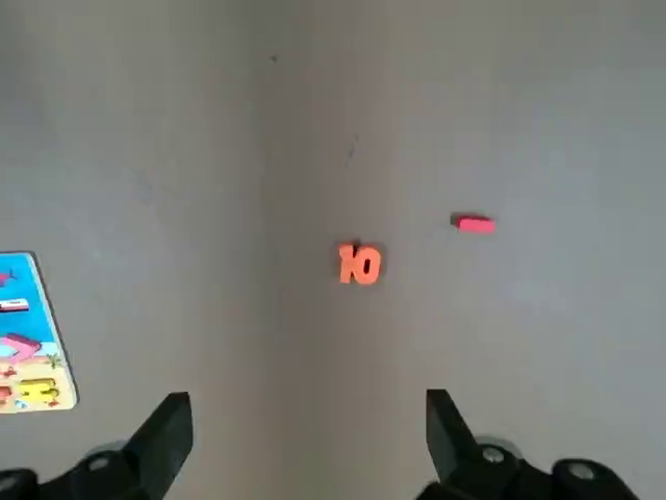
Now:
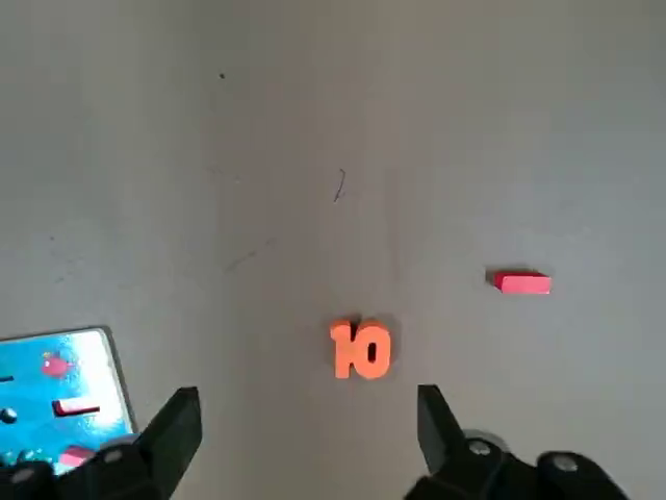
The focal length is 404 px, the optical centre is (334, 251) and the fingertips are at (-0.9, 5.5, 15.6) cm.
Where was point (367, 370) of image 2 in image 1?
[363, 278]
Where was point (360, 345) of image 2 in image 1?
[359, 260]
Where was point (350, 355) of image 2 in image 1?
[351, 267]
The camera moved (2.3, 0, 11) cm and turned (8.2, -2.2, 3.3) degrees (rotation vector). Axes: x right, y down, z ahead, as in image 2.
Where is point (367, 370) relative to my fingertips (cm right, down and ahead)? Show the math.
Same point in image 1: (363, 278)
Lens distortion: small
With the camera's turn undone = (363, 278) rotated by (-8.2, 2.2, -3.3) degrees = (383, 335)
Parallax in y = 335 - 370 = -35 px
Pixels from centre = 335 - 251 = 84 px
Depth = (focal length * move down - pixels from centre * move ahead) / parallax = (404 * 0 - 84 * 11) / (-35) = (0 - 924) / (-35) = -924 / (-35) = 26.4 cm
Right of the camera = (x - centre x) * depth / focal length = (367 - 334) * 26.4 / 404 = 2.2 cm
Down from the camera = (y - centre y) * depth / focal length = (370 - 251) * 26.4 / 404 = 7.8 cm
From the fingertips = (right, down, depth) - fingertips = (2.2, 7.8, 26.4) - (-0.9, 5.5, 15.6) = (3.1, 2.3, 10.8) cm
Between the fingers? no
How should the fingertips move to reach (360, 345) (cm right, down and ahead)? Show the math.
Same point in image 1: (359, 260)
Lens distortion: small
With the camera's turn undone = (359, 260) rotated by (-8.2, 2.2, -3.3) degrees = (377, 317)
Parallax in y = 317 - 345 = -28 px
Pixels from centre = 317 - 251 = 66 px
Depth = (focal length * move down - pixels from centre * move ahead) / parallax = (404 * 0 - 66 * 11) / (-28) = (0 - 726) / (-28) = -726 / (-28) = 25.9 cm
Right of the camera = (x - centre x) * depth / focal length = (360 - 334) * 25.9 / 404 = 1.7 cm
Down from the camera = (y - centre y) * depth / focal length = (345 - 251) * 25.9 / 404 = 6.0 cm
From the fingertips = (right, down, depth) - fingertips = (1.7, 6.0, 25.9) - (-0.9, 5.5, 15.6) = (2.6, 0.5, 10.3) cm
Between the fingers? no
